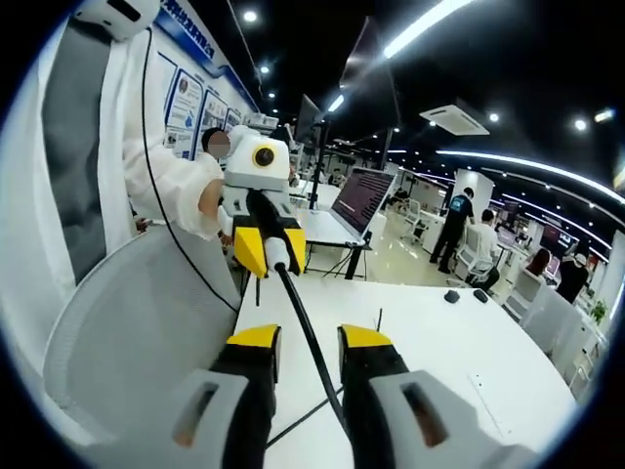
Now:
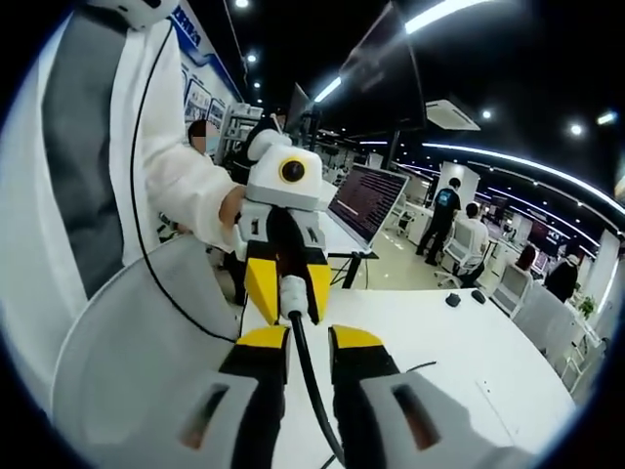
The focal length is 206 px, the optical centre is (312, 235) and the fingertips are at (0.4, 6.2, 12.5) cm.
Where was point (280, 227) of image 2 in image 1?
[258, 204]
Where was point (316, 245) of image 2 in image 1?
[290, 216]
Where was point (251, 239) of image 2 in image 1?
[236, 214]
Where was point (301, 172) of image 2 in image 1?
[271, 157]
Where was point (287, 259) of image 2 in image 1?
[267, 228]
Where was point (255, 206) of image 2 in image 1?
[235, 190]
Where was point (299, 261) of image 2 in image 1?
[277, 228]
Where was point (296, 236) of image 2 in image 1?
[272, 210]
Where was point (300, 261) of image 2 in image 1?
[278, 228]
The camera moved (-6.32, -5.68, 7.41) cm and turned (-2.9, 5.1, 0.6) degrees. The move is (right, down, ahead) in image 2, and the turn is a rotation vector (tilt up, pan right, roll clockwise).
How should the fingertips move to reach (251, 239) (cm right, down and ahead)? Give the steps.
Match in image 1: (236, 214)
Lens distortion: small
Without the rotation = (236, 214) rotated by (2.9, -5.1, -0.6) degrees = (214, 203)
Parallax in x = 214 - 251 = -37 px
Pixels from centre = 214 - 312 = -98 px
Depth = (focal length * move right - pixels from centre * move ahead) / parallax = (206 * (-6.32) - (-98) * 7.41) / (-37) = (-1301.92 - (-726.18)) / (-37) = -575.74 / (-37) = 15.6 cm
Right of the camera = (x - centre x) * depth / focal length = (251 - 312) * 15.6 / 206 = -4.6 cm
Down from the camera = (y - centre y) * depth / focal length = (239 - 235) * 15.6 / 206 = 0.3 cm
From the fingertips = (right, down, depth) - fingertips = (-4.6, 0.3, 15.6) - (0.4, 6.2, 12.5) = (-5.0, -5.9, 3.1) cm
Between the fingers? no
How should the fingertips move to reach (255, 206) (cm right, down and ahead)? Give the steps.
Match in image 1: (235, 190)
Lens distortion: too large to triangulate
Depth by eye ≈ 20.4 cm
Right of the camera ≈ -5.8 cm
Down from the camera ≈ -3.0 cm
From the fingertips = (right, down, depth) - fingertips = (-5.8, -3.0, 20.4) - (0.4, 6.2, 12.5) = (-6.2, -9.2, 7.9) cm
Between the fingers? no
